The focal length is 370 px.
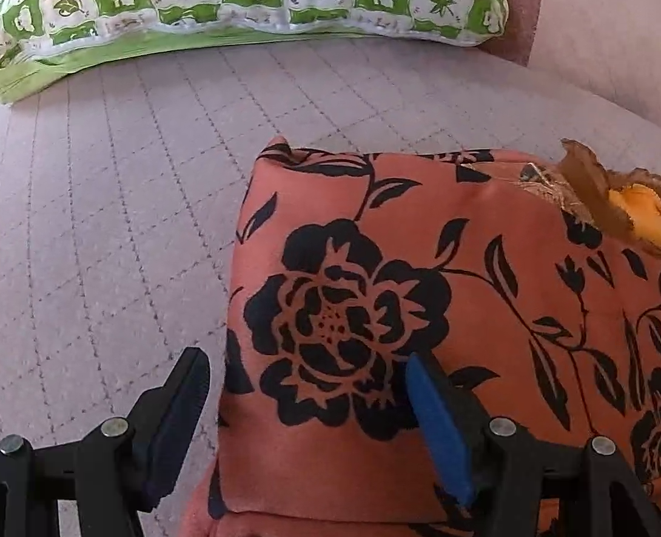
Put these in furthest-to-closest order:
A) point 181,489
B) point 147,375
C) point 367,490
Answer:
point 147,375
point 181,489
point 367,490

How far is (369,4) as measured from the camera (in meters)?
0.229

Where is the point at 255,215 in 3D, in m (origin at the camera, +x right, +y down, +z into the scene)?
(-0.030, -0.021, 0.145)

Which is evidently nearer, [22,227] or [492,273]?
[492,273]

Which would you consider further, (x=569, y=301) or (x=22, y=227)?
(x=22, y=227)

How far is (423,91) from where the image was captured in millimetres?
257

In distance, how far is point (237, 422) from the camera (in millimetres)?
100

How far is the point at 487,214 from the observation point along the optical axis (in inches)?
6.18

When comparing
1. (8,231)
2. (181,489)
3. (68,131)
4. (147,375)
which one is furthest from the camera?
(68,131)

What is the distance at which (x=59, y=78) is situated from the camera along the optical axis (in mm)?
248

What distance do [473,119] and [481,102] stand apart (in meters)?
0.033

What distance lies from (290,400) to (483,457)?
0.057 metres

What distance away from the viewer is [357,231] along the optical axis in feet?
0.456

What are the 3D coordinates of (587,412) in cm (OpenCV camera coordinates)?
(10.5, 5.8, 11.6)

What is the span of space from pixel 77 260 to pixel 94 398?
0.078 m

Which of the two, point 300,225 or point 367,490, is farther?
point 300,225

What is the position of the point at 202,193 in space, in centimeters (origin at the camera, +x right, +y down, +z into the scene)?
(-7.0, -4.1, 19.2)

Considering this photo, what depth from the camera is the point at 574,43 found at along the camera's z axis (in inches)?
12.03

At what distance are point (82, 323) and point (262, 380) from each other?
106mm

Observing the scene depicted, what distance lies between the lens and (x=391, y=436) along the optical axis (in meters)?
0.105

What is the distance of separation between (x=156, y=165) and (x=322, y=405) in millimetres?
175

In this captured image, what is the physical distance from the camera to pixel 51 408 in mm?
124

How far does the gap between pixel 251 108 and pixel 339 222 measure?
0.466ft
